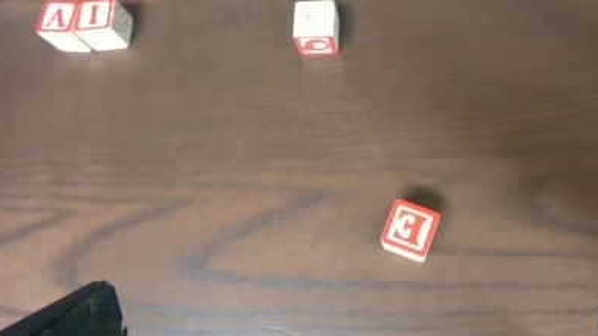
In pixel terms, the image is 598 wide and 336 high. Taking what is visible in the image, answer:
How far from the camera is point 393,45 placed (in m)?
0.38

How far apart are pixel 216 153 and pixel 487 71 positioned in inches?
8.39

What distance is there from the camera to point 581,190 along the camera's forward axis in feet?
1.05

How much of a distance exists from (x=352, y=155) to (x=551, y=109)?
0.487 ft

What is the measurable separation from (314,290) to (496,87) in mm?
196

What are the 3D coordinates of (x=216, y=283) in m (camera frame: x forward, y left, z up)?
(0.357, 0.055, -0.079)

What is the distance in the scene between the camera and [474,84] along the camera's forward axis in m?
0.36

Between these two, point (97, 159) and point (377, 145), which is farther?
point (97, 159)

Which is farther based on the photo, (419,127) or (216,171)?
(216,171)

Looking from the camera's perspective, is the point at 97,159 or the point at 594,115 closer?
the point at 594,115

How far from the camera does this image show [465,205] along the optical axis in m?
0.34

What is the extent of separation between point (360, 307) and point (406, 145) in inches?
4.60

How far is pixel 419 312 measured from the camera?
1.059ft

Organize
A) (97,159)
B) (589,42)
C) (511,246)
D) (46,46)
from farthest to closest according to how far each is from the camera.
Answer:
(46,46) > (97,159) > (589,42) > (511,246)

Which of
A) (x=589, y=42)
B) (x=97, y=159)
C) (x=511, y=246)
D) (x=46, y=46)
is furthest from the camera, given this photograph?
(x=46, y=46)

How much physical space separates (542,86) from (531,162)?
2.37 inches

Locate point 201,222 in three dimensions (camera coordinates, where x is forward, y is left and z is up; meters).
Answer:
(0.371, 0.069, -0.038)

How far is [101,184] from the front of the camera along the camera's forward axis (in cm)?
39.6

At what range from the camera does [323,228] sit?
0.35 metres

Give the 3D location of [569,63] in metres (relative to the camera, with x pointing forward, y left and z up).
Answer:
(0.345, -0.202, 0.078)

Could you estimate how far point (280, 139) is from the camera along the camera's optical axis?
37.6cm

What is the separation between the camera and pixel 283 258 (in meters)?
0.35

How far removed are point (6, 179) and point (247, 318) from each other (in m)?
0.22
